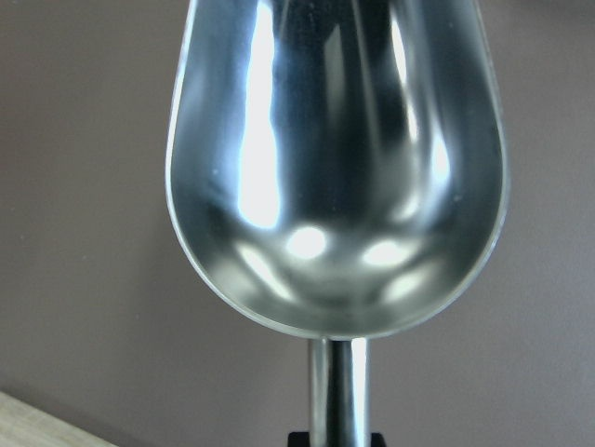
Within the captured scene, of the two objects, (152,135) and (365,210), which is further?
(152,135)

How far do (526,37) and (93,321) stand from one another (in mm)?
339

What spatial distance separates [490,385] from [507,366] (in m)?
0.016

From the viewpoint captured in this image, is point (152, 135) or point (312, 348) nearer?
point (312, 348)

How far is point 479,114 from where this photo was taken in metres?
0.164

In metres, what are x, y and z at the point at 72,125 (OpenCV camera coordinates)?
(-0.153, -0.065, 0.289)

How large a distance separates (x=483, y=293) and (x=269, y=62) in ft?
0.675

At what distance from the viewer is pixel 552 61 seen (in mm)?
272

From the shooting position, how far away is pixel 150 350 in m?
0.288

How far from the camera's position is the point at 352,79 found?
0.152 m

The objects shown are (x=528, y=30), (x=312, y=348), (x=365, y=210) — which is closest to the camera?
(x=312, y=348)

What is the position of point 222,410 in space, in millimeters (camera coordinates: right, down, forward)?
(-51, 125, 286)

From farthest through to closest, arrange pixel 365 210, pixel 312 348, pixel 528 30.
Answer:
pixel 528 30
pixel 365 210
pixel 312 348

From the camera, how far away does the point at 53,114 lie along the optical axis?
0.951 feet

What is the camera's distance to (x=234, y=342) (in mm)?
285

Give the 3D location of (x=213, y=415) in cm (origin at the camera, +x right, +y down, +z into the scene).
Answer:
(-5.7, 12.9, 28.6)

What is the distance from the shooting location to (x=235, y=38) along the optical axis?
0.154 m

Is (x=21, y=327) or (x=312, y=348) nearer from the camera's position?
(x=312, y=348)

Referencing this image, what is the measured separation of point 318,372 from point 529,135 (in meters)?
0.228

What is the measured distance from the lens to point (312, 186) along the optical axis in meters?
0.152

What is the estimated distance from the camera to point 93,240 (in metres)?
0.289

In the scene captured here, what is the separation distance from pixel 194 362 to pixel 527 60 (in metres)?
0.291

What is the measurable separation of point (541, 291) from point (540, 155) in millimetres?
87
